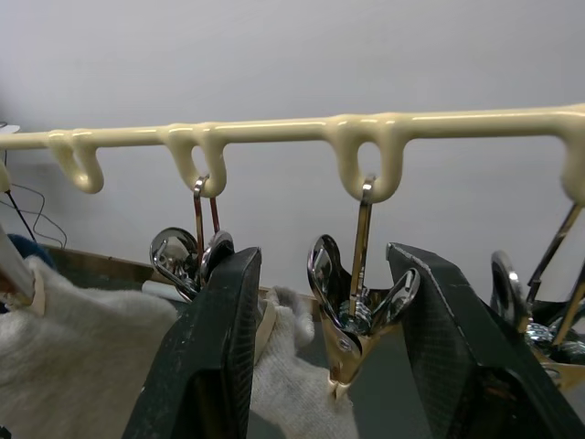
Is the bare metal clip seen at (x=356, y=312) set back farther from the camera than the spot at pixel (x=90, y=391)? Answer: no
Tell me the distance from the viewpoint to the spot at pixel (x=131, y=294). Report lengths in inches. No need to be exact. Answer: 6 in
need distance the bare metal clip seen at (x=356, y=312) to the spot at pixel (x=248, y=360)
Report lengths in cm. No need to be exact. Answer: 3 cm
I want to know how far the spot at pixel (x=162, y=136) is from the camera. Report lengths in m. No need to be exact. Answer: 0.12 m
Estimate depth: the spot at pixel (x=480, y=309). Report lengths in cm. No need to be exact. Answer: 7 cm
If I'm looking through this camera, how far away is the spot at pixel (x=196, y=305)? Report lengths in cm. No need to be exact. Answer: 7 cm
